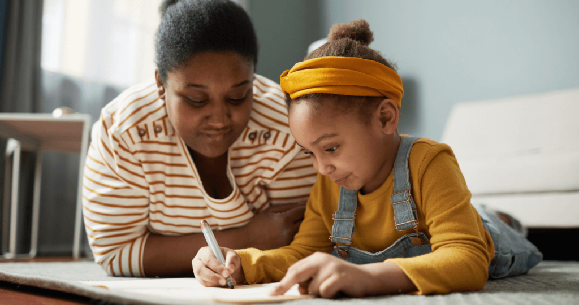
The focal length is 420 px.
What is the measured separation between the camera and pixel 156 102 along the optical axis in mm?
966

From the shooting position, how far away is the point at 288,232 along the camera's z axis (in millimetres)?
908

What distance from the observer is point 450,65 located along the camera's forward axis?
2578 mm

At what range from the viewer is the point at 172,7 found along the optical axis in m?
0.94

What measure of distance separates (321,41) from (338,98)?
1.95 meters

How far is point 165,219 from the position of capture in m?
0.97

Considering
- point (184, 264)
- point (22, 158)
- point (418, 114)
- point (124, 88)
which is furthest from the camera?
point (418, 114)

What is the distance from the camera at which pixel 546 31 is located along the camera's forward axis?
2248mm

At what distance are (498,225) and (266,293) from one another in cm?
65

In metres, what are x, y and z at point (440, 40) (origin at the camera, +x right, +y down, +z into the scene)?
(0.95, -0.71, 2.62)

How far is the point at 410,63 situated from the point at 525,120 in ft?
2.92

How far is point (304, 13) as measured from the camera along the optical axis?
3.22 meters

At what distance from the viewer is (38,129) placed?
1654 millimetres

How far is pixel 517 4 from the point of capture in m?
2.35

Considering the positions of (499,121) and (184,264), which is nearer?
(184,264)

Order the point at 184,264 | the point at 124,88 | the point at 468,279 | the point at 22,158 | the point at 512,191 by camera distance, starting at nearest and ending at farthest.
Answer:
the point at 468,279 < the point at 184,264 < the point at 512,191 < the point at 22,158 < the point at 124,88

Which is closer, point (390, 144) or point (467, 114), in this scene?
point (390, 144)

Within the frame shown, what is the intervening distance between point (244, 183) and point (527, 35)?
2.07 m

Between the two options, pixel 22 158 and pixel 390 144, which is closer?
pixel 390 144

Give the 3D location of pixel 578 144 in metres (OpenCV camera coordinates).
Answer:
(1.28, -0.04, 1.84)

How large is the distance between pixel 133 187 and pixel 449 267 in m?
0.68

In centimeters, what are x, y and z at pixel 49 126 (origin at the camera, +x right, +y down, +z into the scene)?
(-93, -10, 162)

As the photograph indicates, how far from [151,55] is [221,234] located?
1.75 metres
